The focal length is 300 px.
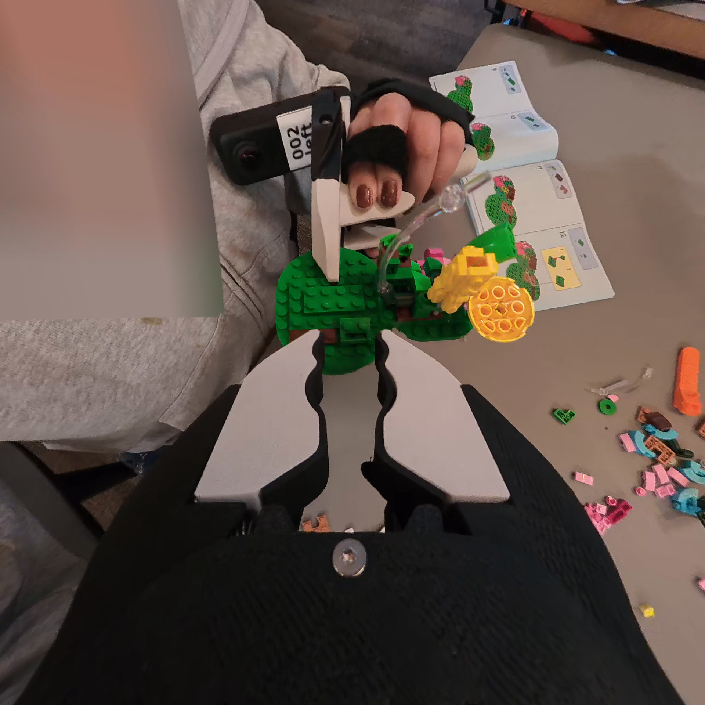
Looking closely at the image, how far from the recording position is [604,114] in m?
0.40

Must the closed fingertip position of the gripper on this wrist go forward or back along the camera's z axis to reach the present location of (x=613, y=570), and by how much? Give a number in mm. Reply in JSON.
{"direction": "back", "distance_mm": 93}

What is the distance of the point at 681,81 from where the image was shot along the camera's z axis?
1.325 feet

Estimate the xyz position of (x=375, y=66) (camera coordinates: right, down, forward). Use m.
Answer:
(0.109, -1.380, 1.428)

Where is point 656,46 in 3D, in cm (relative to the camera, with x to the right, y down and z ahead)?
(42.8, -43.1, 41.6)

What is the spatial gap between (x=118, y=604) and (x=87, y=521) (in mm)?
415

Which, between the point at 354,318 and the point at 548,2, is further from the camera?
the point at 548,2

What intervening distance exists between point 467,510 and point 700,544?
390mm

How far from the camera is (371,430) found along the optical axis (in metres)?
0.32

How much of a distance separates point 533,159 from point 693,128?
213 millimetres

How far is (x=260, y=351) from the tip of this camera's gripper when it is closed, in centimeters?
22.6

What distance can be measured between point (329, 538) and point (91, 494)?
56.7 cm

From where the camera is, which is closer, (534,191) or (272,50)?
(272,50)

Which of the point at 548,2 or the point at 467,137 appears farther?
the point at 548,2

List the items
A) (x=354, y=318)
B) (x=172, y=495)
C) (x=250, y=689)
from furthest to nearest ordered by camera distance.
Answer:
(x=354, y=318), (x=172, y=495), (x=250, y=689)

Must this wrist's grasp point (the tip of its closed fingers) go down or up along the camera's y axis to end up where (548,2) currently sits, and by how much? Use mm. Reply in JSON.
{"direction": "up", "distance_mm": 484}

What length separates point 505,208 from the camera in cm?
36.9

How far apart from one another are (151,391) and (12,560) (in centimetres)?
13.2

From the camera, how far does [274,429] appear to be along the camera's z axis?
79mm

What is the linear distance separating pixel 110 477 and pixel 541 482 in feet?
2.01

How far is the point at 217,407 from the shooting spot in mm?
86

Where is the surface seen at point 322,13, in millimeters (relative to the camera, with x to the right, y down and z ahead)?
(-157, -1782, 1553)

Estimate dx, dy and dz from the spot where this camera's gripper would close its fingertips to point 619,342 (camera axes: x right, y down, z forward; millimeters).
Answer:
(291, -3, 178)

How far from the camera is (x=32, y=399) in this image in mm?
176

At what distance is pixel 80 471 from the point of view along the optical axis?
433mm

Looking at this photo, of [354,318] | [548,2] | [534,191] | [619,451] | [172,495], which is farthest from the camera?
[548,2]

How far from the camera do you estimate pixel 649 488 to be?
281 millimetres
